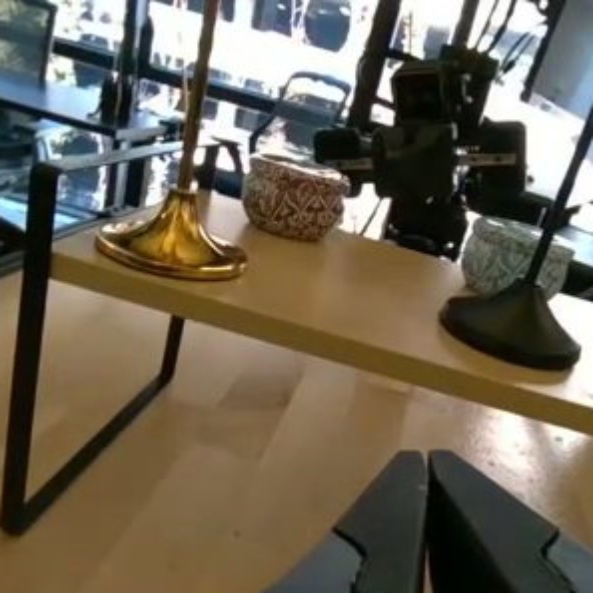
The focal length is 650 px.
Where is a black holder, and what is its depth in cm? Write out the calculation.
Pixel: (504, 322)
Endpoints: (470, 298), (579, 352)
Size in pixels = √((579 − 470)² + (352 − 298)²) = 122 px
True size ≈ 5.6 cm
Distance = focal length × true size / size in pixels = 650 × 5.6 / 122 = 29.8 cm
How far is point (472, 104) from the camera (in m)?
0.589
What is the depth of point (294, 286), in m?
0.304
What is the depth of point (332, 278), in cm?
32.9
